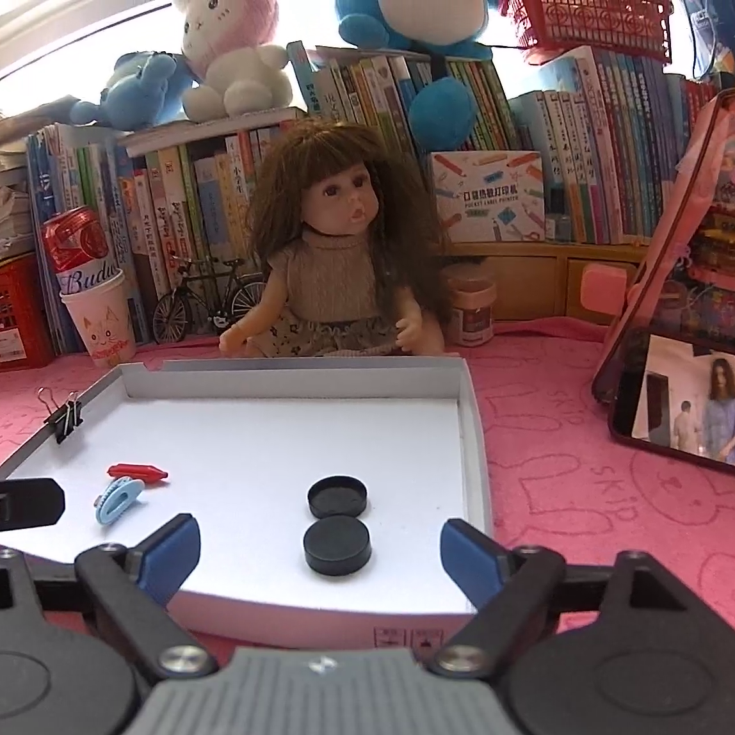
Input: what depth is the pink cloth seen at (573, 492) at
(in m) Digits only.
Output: 0.254
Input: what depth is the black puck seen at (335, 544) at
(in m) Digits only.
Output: 0.229
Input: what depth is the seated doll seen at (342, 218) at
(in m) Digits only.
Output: 0.381
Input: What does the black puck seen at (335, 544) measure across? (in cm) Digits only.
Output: 3.2
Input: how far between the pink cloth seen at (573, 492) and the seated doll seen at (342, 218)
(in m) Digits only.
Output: 0.280
